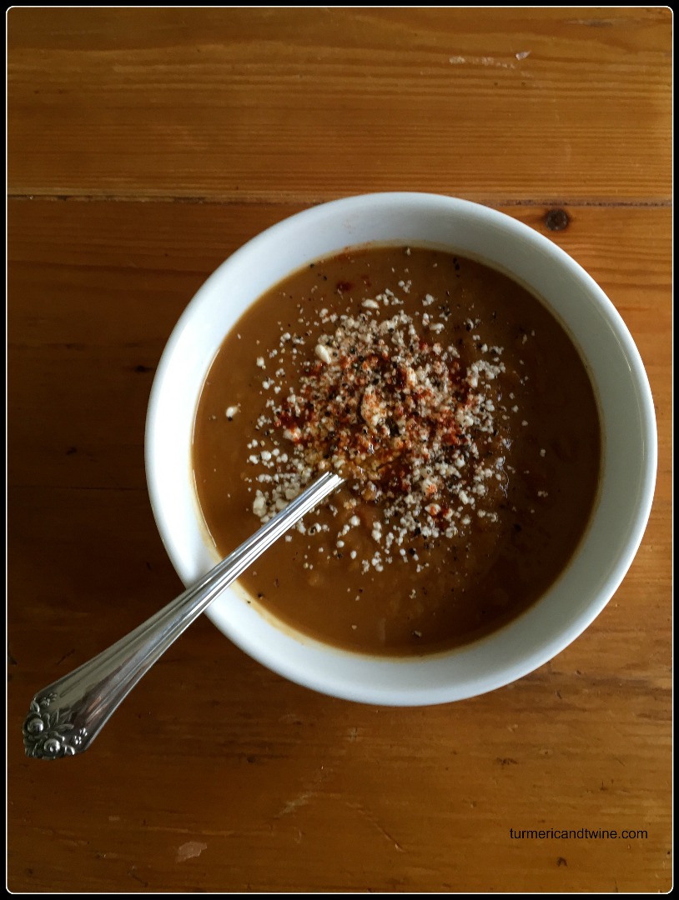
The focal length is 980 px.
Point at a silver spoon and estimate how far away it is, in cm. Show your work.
Location: (143, 645)
Opposite edges: (26, 753), (337, 475)
Size in pixels = √((337 − 26)² + (753 − 475)²) = 417 px
Physical size ≈ 12.1 cm
Depth = focal length × physical size ÷ size in pixels = 980 × 12.1 ÷ 417 = 28.4 cm
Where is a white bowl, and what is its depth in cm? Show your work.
Location: (614, 413)
Opposite edges: (250, 244), (570, 640)
Size in pixels = √((570 − 250)² + (640 − 244)²) = 509 px
Physical size ≈ 15.9 cm
Depth = focal length × physical size ÷ size in pixels = 980 × 15.9 ÷ 509 = 30.6 cm
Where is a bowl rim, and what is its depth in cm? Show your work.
Location: (404, 663)
Opposite edges: (404, 192), (411, 703)
Size in pixels = √((411 − 404)² + (703 − 192)²) = 511 px
Physical size ≈ 15.6 cm
Depth = focal length × physical size ÷ size in pixels = 980 × 15.6 ÷ 511 = 29.9 cm
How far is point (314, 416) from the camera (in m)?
0.317
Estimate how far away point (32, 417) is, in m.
0.350
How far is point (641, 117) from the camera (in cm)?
35.1
